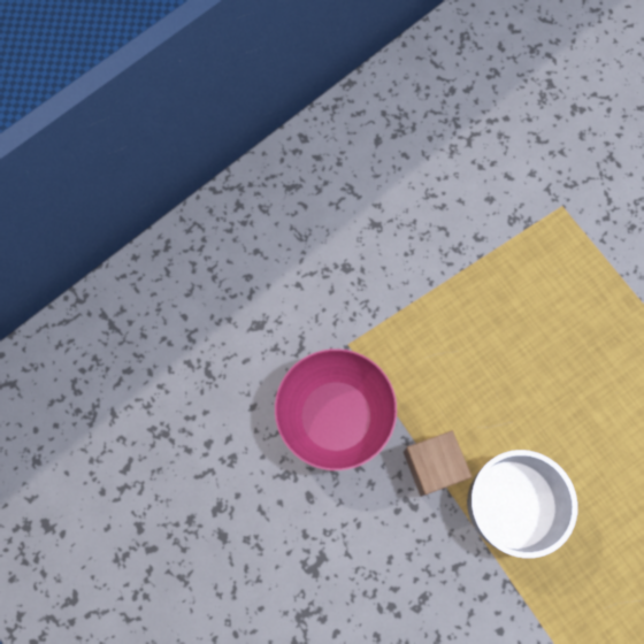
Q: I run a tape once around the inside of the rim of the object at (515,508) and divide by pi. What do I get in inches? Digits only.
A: 3.6
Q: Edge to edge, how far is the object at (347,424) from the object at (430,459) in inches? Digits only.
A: 0.7
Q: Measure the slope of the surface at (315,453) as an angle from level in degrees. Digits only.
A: 59
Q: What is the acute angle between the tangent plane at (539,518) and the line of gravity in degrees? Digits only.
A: 90
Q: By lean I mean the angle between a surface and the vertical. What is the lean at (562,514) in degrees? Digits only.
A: 4
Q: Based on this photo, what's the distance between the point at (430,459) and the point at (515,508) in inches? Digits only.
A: 4.4
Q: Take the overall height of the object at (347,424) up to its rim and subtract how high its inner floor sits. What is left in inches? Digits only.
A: 2.0
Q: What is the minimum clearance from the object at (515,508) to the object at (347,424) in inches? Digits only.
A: 3.6
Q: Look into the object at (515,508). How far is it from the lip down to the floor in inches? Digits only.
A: 1.9
